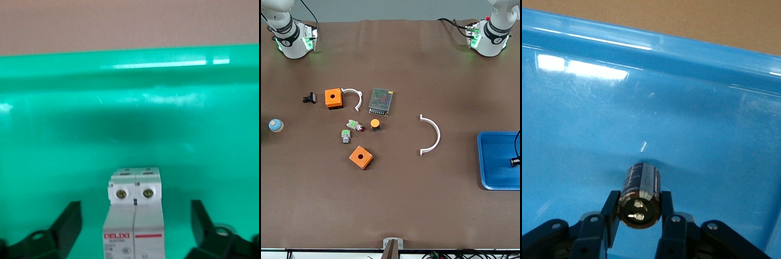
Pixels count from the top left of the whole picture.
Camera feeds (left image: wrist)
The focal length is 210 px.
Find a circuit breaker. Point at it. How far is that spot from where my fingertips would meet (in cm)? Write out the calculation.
Where the fingertips would meet: pixel (135, 206), depth ≈ 16.4 cm
Circuit breaker: pixel (134, 212), depth ≈ 13.3 cm
Forward = object depth - fingertip depth = 13.3 - 16.4 = -3.1 cm
Right of the fingertips ≈ 0.1 cm
Down from the fingertips ≈ -0.7 cm
Straight-line distance = √(forward² + right² + down²) = √((-3.1)² + 0.1² + (-0.7)²) = 3.2 cm
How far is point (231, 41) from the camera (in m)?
0.168
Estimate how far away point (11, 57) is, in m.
0.135
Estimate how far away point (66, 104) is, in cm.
17.4
